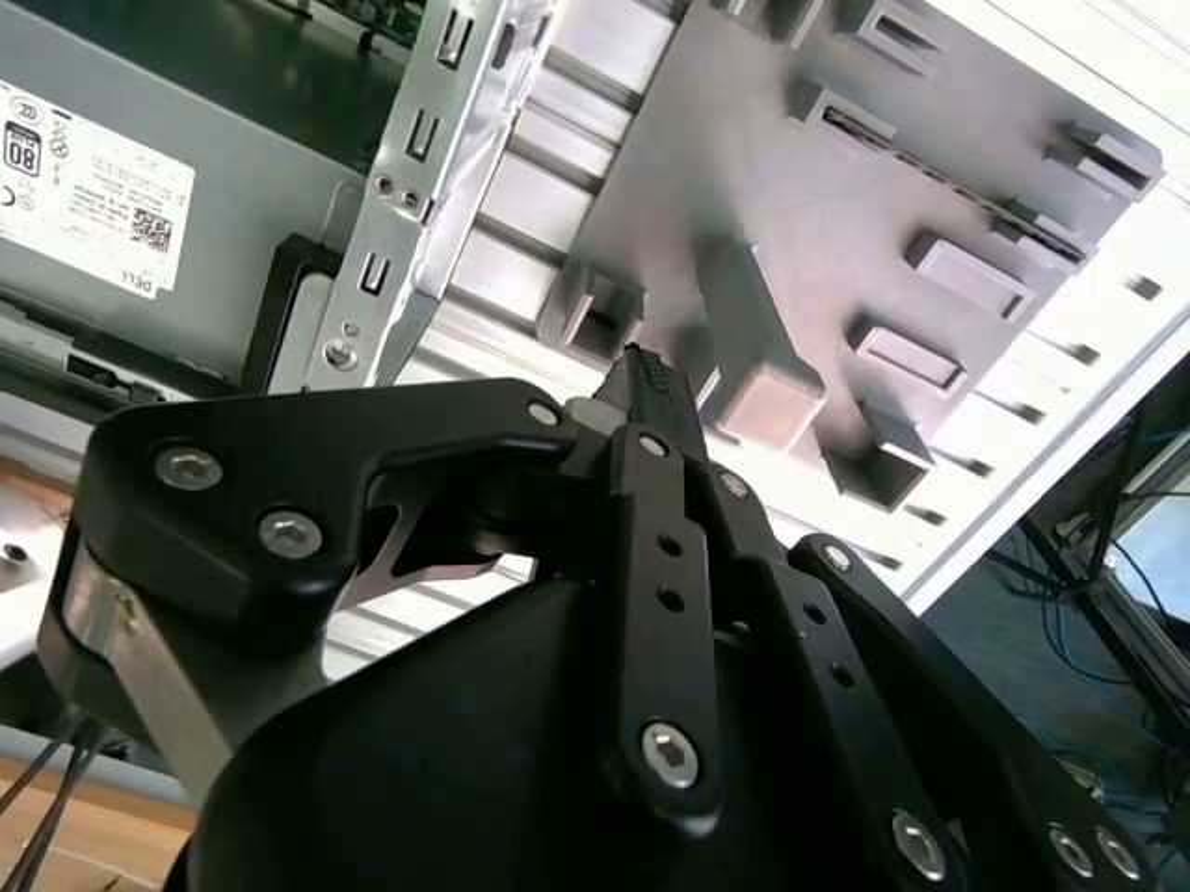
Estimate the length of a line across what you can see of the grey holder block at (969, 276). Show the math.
Real size ≈ 6.3 cm
Edges: (911, 244), (1024, 307)
Apparent size = sqrt((1024 - 911)^2 + (307 - 244)^2) = 129 px
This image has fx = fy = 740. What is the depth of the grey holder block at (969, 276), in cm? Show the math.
Distance from the camera = focal length * real size / apparent size = 740 * 6.3 / 129 = 36.1 cm
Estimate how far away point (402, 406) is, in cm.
10.3
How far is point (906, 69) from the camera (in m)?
0.298
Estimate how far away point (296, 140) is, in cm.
18.7
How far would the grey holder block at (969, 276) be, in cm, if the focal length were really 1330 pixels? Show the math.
Distance from the camera = focal length * real size / apparent size = 1330 * 6.3 / 129 = 65.0 cm
